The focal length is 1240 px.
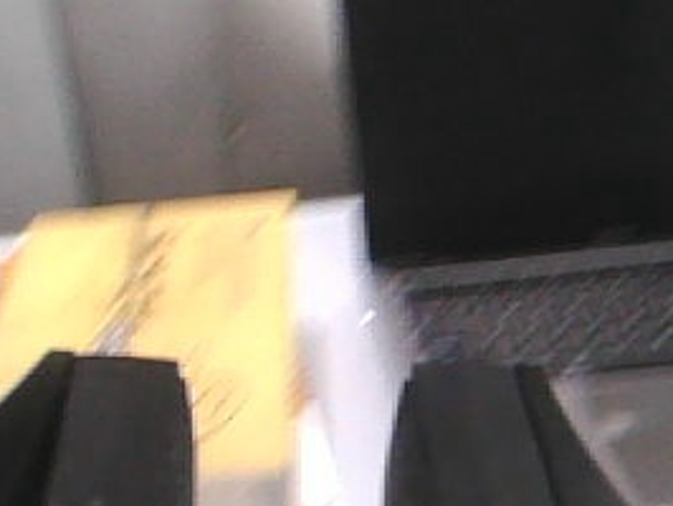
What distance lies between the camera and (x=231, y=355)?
0.566m

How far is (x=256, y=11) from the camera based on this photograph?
96.2 cm

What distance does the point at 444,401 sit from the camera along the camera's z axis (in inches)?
4.20

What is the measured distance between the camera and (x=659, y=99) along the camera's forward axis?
694mm

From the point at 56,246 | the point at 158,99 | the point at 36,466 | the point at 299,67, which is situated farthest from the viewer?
the point at 158,99

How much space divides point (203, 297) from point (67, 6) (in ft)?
1.617

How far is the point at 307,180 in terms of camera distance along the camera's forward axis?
0.987 meters

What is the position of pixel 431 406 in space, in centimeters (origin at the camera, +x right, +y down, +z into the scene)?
(0.8, 1.3, 10.6)

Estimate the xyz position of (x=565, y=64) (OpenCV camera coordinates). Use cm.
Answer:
(12.5, -10.3, 67.6)

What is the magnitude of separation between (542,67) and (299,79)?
0.313 metres

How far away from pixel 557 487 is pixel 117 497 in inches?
1.31

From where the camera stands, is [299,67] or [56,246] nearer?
[56,246]

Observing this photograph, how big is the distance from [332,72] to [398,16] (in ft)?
0.952

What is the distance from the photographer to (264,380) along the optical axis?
55.0 cm

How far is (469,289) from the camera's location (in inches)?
27.51

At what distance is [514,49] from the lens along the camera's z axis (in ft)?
2.190

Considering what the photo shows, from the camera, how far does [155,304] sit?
60.2 cm

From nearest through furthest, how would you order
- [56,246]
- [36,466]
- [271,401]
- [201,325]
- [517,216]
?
[36,466] → [271,401] → [201,325] → [56,246] → [517,216]

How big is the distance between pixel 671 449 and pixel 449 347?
12.3cm

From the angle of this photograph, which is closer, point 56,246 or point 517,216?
point 56,246

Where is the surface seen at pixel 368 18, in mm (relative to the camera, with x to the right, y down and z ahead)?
(17, -124, 648)

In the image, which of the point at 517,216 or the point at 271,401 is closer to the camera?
the point at 271,401

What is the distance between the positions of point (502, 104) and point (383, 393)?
0.563 ft
